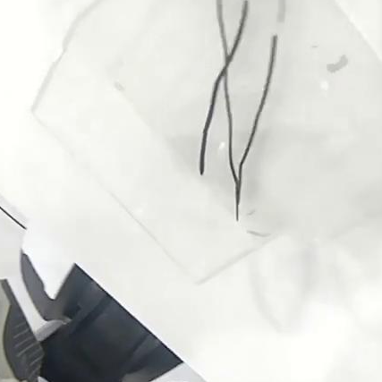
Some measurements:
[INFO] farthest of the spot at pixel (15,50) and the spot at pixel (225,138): The spot at pixel (15,50)
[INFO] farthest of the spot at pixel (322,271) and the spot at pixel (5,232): The spot at pixel (5,232)
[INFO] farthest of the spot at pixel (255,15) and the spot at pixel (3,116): The spot at pixel (3,116)
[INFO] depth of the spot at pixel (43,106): 221 mm
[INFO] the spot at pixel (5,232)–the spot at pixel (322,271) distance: 1582 mm
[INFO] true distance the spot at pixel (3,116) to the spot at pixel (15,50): 44 mm
